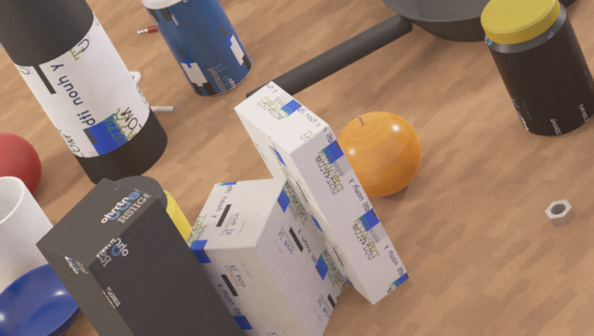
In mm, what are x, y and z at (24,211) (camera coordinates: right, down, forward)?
(-249, 40, 1555)

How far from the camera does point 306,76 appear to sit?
1.545m

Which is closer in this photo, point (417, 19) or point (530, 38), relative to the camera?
point (530, 38)

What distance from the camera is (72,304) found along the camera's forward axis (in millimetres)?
1530

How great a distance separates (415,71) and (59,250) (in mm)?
458

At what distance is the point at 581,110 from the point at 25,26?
0.501 metres

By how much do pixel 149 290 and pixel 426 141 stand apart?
1.112 ft

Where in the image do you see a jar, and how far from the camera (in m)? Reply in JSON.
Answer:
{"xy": [540, 64], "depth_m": 1.378}

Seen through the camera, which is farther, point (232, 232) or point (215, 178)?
point (215, 178)

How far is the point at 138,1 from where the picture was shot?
1.912 m

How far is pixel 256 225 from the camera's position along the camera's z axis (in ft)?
4.284

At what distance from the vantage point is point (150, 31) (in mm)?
1840

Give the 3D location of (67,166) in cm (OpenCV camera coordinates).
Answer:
(-23.0, -0.1, 171.3)

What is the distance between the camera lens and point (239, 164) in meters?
1.593

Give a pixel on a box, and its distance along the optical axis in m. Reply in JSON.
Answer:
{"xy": [266, 258], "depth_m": 1.301}

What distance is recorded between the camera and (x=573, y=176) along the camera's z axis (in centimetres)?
138.5

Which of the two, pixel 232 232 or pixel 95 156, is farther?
pixel 95 156

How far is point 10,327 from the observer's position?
1532 mm

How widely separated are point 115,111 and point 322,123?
1.234 ft
